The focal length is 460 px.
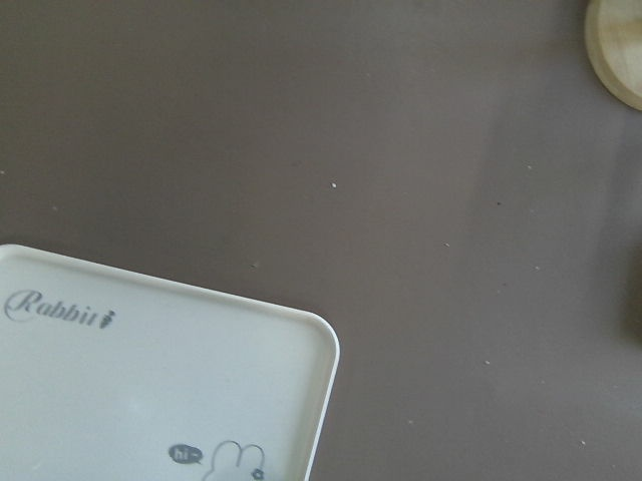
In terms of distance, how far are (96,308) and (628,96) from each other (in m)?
0.503

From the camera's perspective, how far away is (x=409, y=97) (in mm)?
413

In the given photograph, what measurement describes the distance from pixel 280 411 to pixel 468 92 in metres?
0.326

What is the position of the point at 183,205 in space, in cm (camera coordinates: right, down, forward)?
(-11.8, -2.8, 39.5)

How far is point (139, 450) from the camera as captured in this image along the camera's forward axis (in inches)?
15.15

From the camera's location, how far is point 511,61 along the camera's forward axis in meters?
0.421

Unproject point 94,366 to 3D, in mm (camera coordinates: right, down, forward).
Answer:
(-189, 106, 384)

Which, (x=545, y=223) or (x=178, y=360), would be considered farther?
(x=545, y=223)

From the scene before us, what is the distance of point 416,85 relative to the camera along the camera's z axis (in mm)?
414

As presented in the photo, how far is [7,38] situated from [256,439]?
39.7cm

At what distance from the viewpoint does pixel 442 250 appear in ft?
1.351

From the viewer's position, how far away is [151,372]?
0.387m

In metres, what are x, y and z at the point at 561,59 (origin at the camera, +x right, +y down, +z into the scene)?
(0.220, -0.165, 0.425)

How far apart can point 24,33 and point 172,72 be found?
0.413 ft

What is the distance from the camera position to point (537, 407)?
0.415 metres

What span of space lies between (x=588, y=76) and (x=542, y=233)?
15.3 centimetres

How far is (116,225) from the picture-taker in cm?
39.0

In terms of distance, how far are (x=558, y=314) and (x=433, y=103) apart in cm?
22.0

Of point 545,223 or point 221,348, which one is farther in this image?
point 545,223

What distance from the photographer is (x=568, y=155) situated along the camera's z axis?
1.388ft
